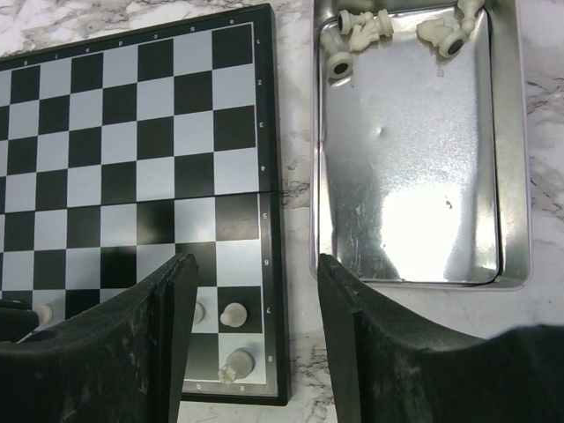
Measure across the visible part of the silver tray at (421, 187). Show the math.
Physical size ≈ 13.2 cm
Edges: (314, 144), (525, 144)
Size in the image = 525 - 314 = 211 px
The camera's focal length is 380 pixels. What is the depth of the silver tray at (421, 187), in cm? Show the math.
Depth = focal length × physical size / size in the image = 380 × 13.2 / 211 = 23.8 cm
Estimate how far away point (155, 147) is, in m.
0.290
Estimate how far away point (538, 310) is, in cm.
23.2
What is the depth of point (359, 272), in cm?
25.8
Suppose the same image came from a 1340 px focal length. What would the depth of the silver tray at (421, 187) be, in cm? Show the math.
Depth = focal length × physical size / size in the image = 1340 × 13.2 / 211 = 83.8 cm
